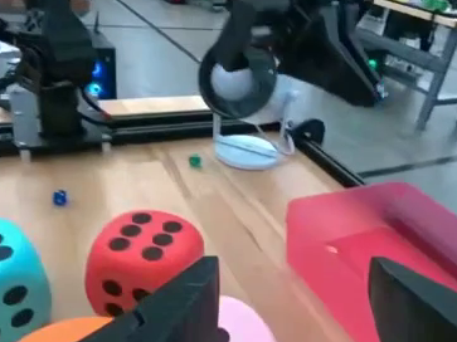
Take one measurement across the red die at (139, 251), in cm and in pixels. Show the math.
Physical span ~ 9.8 cm
Opposite edges: (86, 291), (183, 219)
Span in pixels = sqrt((183 - 86)**2 + (291 - 219)**2) = 121 px
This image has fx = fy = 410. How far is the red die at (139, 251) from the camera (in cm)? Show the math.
Depth = focal length * physical span / span in pixels = 410 * 9.8 / 121 = 33.2 cm
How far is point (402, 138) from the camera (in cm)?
305.3
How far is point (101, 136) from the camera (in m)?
0.598
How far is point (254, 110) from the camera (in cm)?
53.7
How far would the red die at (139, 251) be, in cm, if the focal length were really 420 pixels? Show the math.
Depth = focal length * physical span / span in pixels = 420 * 9.8 / 121 = 34.0 cm
